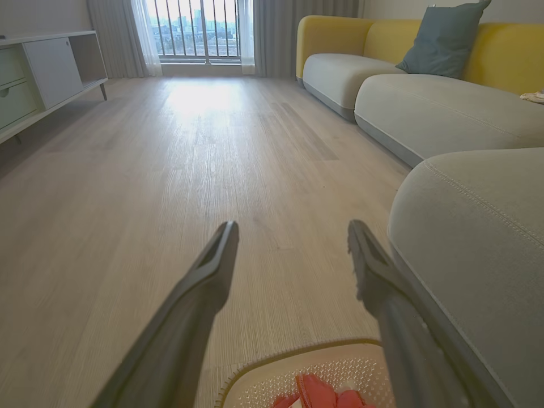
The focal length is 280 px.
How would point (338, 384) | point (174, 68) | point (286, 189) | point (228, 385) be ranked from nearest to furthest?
point (228, 385)
point (338, 384)
point (286, 189)
point (174, 68)

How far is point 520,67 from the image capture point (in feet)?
3.768

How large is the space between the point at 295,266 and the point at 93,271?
0.543 metres

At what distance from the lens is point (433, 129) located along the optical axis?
3.435 ft

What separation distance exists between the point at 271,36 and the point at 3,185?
9.605ft

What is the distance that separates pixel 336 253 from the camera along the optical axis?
816 mm

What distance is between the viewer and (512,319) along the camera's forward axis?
1.208ft

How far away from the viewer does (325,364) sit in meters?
0.451

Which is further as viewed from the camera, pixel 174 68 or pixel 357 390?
pixel 174 68

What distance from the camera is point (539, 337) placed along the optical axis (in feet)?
1.083

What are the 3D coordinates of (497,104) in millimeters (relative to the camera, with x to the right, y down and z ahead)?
(820, -363, 909)

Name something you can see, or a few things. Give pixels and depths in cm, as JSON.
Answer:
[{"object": "blue-grey pillow", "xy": [442, 39], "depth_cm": 147.4}]

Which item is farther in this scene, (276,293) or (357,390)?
(276,293)

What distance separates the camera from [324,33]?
8.188 ft

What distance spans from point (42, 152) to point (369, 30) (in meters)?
2.655

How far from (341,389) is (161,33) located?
3.652 meters

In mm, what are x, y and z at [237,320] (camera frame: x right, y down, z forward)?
(-77, 264, 648)

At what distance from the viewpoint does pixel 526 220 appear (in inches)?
14.71
